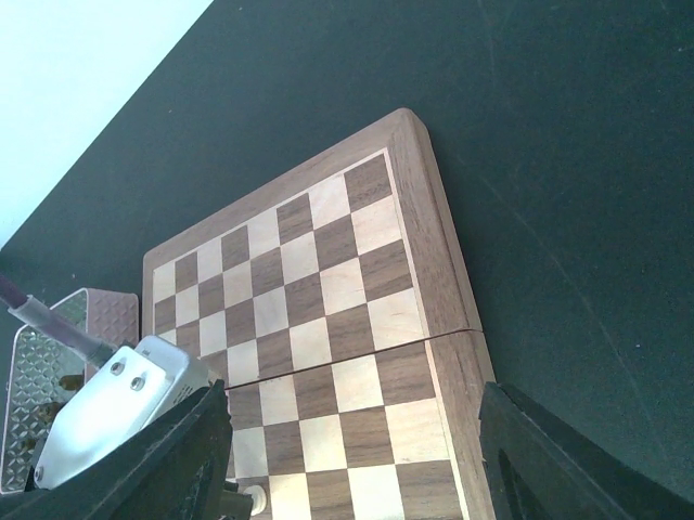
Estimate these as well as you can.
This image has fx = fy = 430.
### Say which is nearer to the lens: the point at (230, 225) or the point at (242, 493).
the point at (242, 493)

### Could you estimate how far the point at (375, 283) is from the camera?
24.7 cm

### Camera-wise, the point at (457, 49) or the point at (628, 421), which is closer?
the point at (628, 421)

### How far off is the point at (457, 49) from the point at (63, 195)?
60.2 cm

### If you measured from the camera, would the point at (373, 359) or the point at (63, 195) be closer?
the point at (373, 359)

